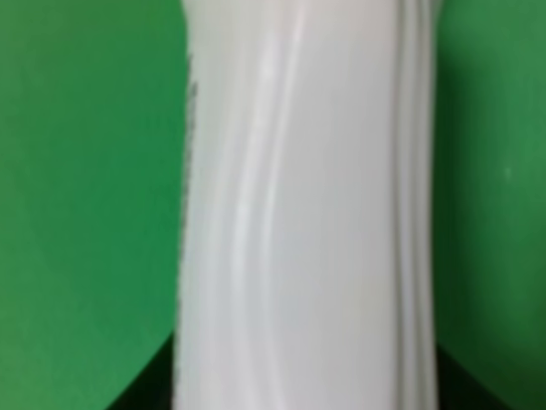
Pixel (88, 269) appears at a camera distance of 4.7 inches.
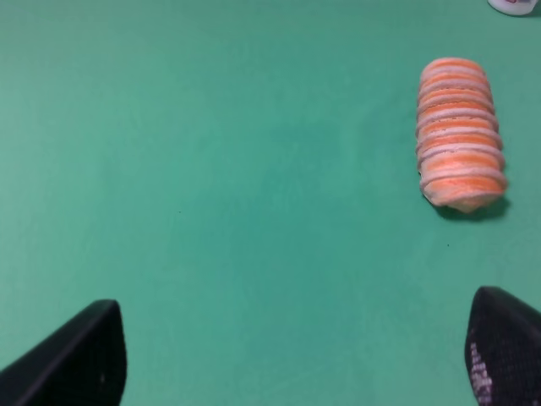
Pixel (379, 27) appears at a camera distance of 21.0 inches.
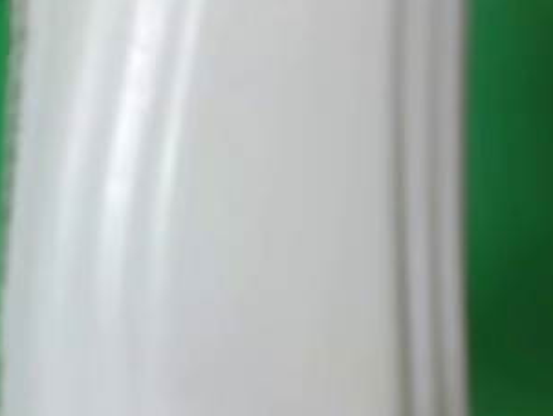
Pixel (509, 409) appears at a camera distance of 10.1 inches.
